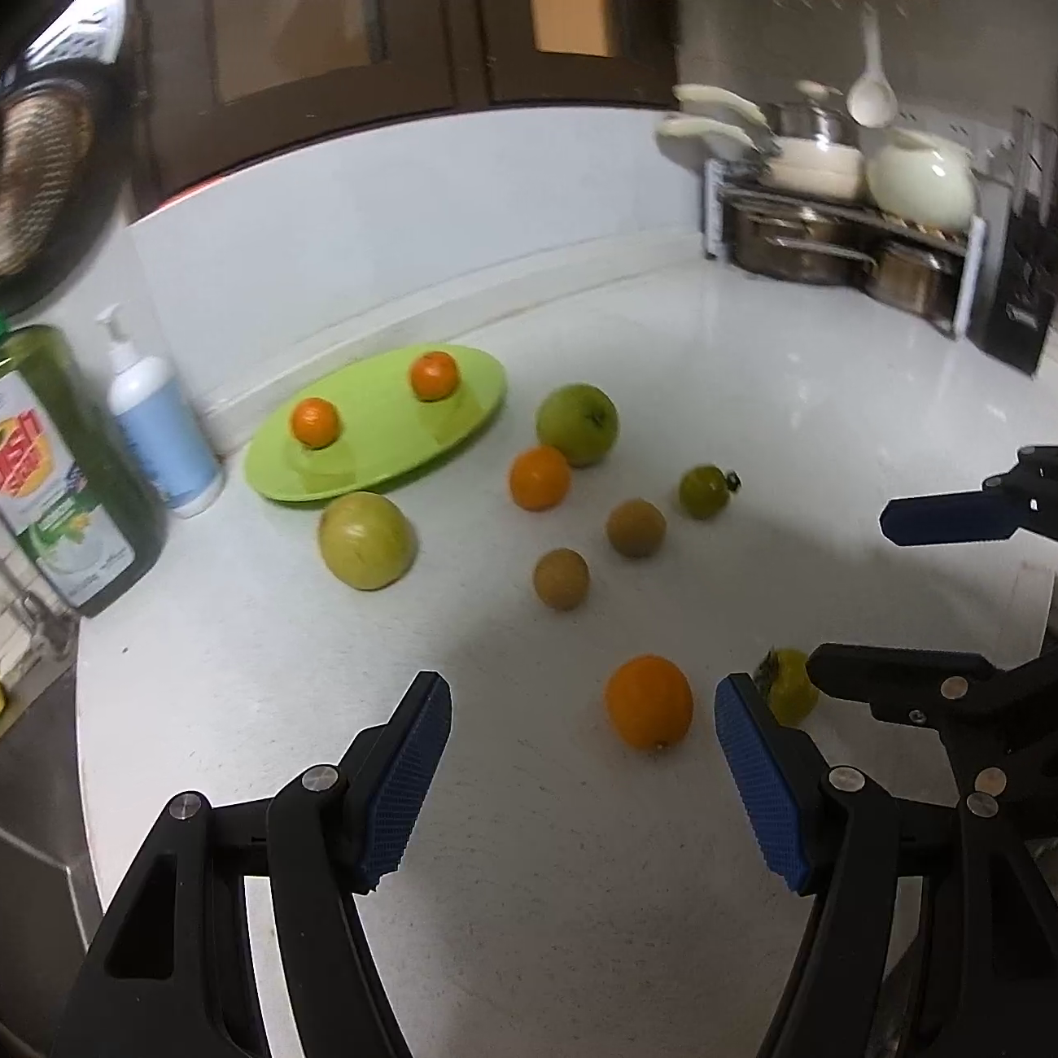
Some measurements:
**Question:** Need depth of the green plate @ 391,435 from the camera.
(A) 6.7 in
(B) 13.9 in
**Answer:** (B) 13.9 in

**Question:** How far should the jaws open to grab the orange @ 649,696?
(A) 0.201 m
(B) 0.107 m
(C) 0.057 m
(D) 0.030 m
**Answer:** (D) 0.030 m

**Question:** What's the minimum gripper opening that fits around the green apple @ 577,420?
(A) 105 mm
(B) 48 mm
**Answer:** (B) 48 mm

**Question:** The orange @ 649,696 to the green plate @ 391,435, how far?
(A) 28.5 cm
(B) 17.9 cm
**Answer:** (A) 28.5 cm

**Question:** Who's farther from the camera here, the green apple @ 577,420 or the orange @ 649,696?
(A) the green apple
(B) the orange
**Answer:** (A) the green apple

